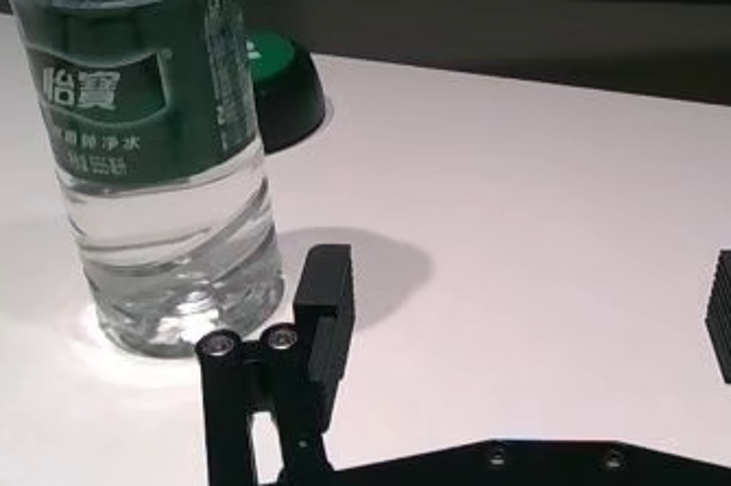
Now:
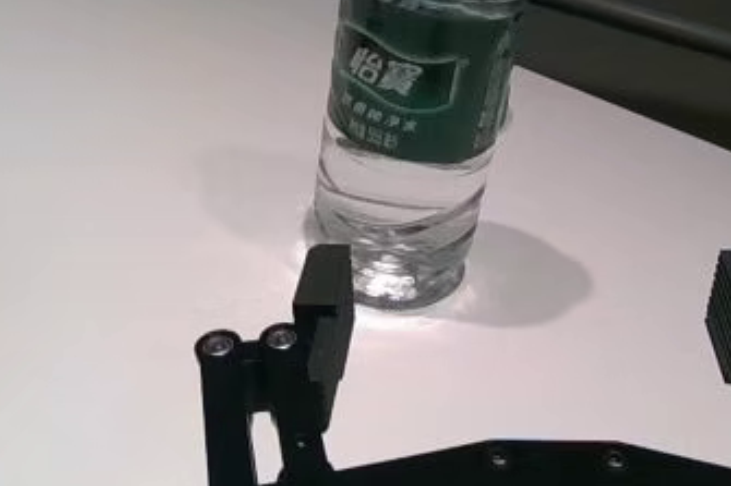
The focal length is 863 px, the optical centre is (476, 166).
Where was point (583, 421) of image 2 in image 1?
[433, 422]
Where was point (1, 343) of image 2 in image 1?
out of view
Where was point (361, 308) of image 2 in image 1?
[164, 364]
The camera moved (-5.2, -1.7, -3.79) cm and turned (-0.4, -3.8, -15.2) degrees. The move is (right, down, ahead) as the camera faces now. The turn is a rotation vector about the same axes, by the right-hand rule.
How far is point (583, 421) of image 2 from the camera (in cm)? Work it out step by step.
In image 1: (433, 422)
Lens distortion: small
With the camera's turn undone = (433, 422) rotated by (0.4, 3.8, 15.2) degrees = (425, 402)
Disparity in x = 425 - 583 = -158 px
Pixels from centre = 425 - 476 = -51 px
Depth = (focal length * move right - pixels from centre * move ahead) / disparity = (863 * (-5.2) - (-51) * (-3.79)) / (-158) = (-4487.6 - 193.29) / (-158) = -4680.89 / (-158) = 29.6 cm
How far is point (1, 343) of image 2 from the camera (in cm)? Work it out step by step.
In image 1: out of view, so can't triangulate
Depth: about 27.3 cm
